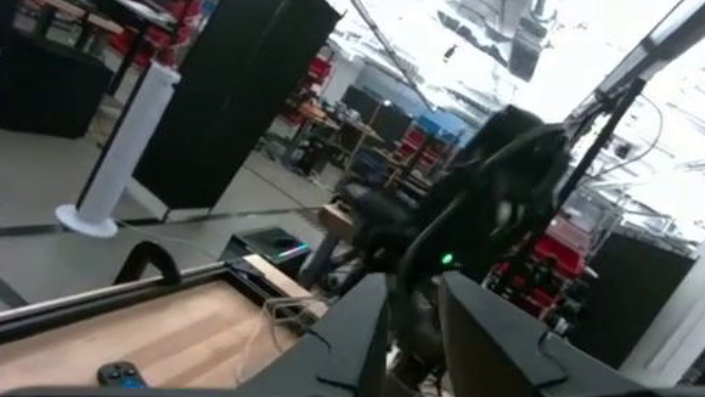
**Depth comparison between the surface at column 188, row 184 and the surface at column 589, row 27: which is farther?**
The surface at column 589, row 27, by depth.

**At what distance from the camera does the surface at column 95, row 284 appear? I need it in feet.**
Estimated at 7.1 feet.

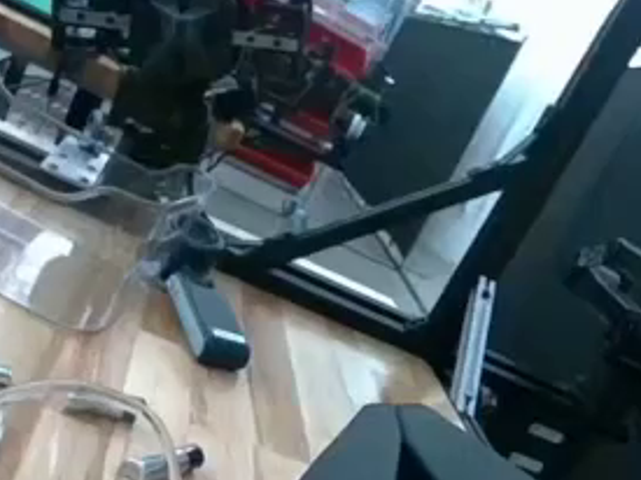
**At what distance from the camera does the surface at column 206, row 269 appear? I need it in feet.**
Estimated at 2.2 feet.

